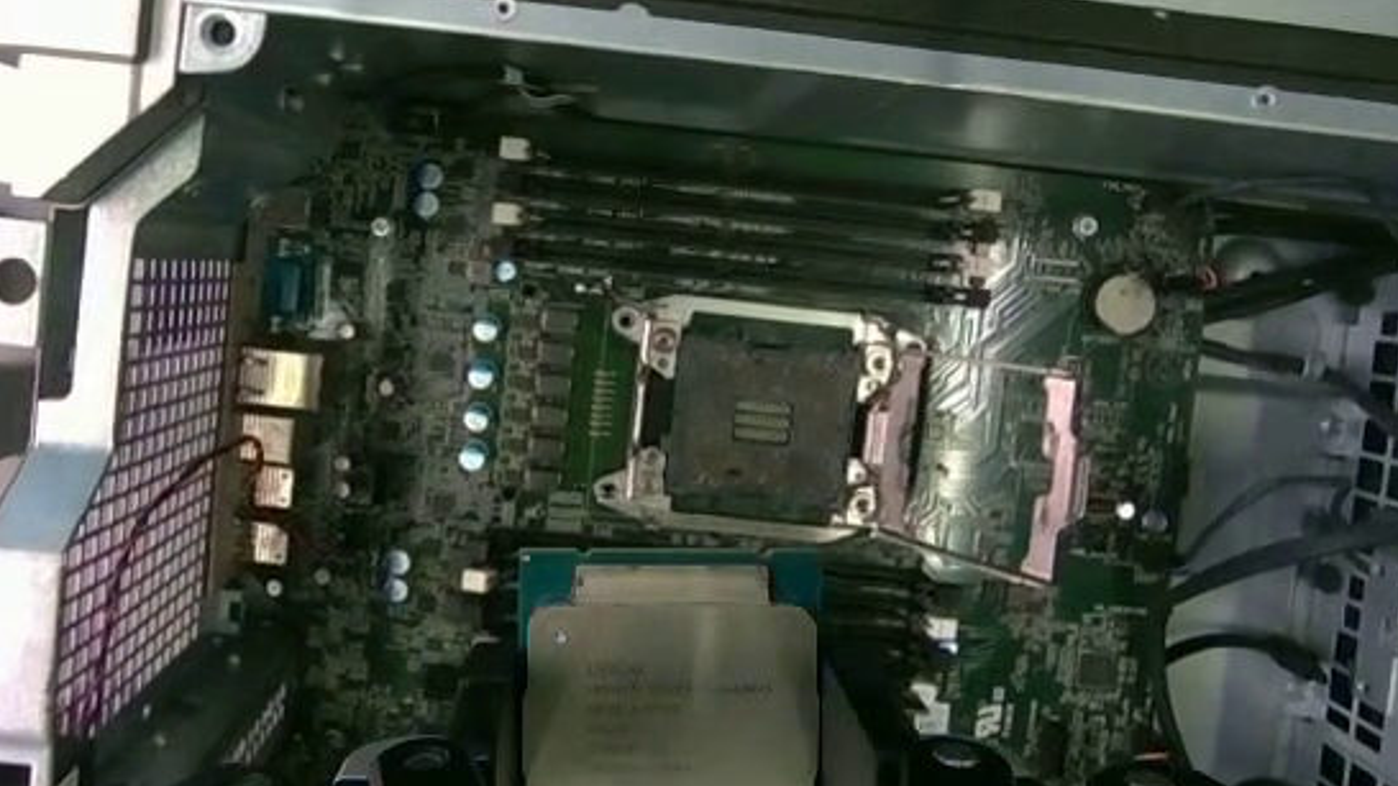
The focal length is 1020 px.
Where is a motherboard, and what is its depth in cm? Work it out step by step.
Location: (546, 328)
Endpoints: (242, 432), (1187, 461)
Size in pixels = √((1187 - 242)² + (461 - 432)²) = 945 px
Actual size ≈ 30.2 cm
Depth = focal length × actual size / size in pixels = 1020 × 30.2 / 945 = 32.6 cm
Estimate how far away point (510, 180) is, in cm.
31.7
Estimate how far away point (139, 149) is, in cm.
19.3
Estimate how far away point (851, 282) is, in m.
0.33
